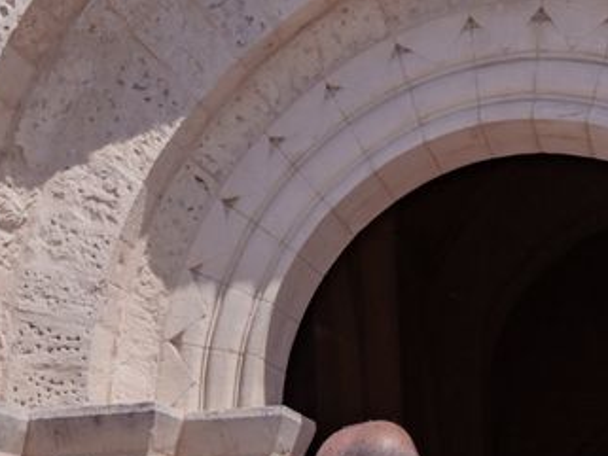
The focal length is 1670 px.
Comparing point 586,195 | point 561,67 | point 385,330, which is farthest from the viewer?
point 586,195

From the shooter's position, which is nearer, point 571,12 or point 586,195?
point 571,12

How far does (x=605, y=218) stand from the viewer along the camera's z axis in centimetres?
1144

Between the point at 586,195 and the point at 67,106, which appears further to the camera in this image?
the point at 586,195

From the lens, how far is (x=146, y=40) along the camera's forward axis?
6.29 m

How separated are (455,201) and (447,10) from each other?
15.9 ft

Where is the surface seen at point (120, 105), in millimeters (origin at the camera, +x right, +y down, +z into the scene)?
(-687, -460, 6266)

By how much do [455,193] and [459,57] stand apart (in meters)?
4.82

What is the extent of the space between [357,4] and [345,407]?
2.81 m

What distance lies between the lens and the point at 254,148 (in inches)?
244

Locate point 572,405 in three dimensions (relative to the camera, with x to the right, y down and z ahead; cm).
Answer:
(201, 133, 1242)

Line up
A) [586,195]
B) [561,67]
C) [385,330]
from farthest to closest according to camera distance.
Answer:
1. [586,195]
2. [385,330]
3. [561,67]

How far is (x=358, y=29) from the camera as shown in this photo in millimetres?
6147

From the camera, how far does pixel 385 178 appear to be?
6.11 meters

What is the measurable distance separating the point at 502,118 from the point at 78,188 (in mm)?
1604

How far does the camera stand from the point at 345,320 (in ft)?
28.4

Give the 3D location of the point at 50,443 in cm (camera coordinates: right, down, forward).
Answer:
(-92, 78, 602)

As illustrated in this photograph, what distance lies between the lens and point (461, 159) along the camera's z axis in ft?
20.2

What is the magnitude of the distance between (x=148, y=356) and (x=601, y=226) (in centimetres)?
595

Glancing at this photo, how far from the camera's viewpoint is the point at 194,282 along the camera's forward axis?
617cm

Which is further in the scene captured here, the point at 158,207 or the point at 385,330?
the point at 385,330

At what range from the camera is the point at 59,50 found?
6.40 m

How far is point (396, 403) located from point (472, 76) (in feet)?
12.2
